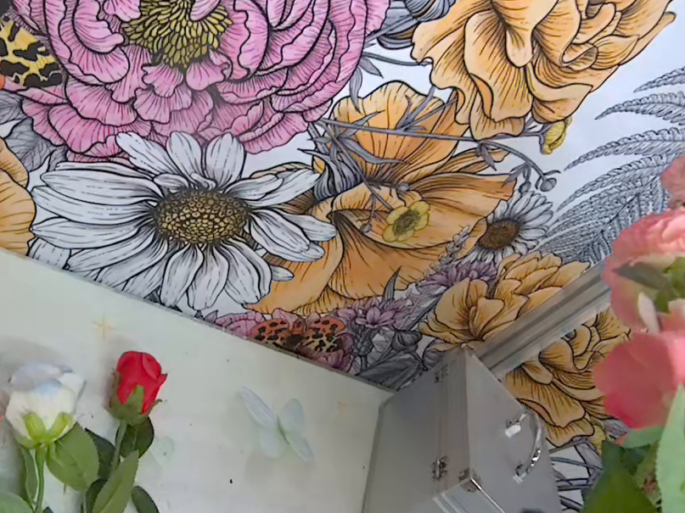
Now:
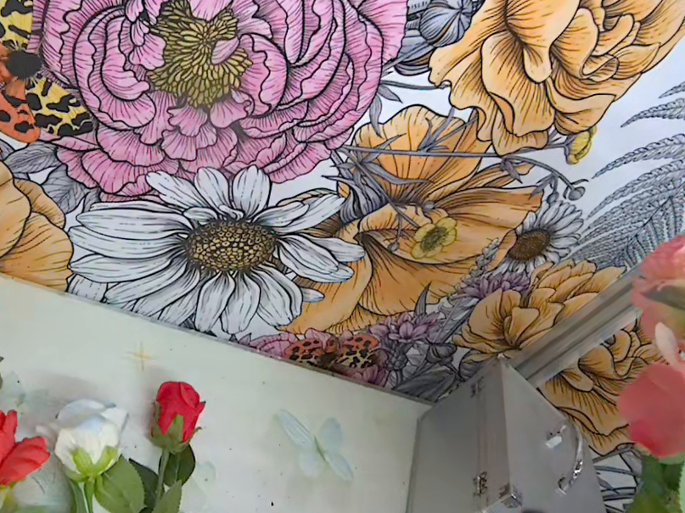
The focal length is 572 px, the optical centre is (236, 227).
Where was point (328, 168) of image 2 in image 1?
[305, 141]
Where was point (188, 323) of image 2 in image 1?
[153, 296]
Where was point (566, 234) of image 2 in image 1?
[535, 225]
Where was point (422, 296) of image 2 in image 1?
[391, 281]
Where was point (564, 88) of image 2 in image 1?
[544, 75]
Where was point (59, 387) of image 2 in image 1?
[14, 352]
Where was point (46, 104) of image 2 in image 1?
[12, 50]
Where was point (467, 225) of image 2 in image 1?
[439, 211]
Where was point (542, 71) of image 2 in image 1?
[523, 55]
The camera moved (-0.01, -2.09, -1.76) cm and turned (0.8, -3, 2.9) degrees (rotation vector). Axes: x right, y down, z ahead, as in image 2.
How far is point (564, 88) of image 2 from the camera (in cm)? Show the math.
Same point in image 1: (544, 75)
Lens distortion: small, but non-square pixels can throw off triangulation
Depth ≈ 59.7 cm
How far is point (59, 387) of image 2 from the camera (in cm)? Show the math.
Same point in image 1: (14, 352)
Lens distortion: small, but non-square pixels can throw off triangulation
Depth ≈ 56.1 cm
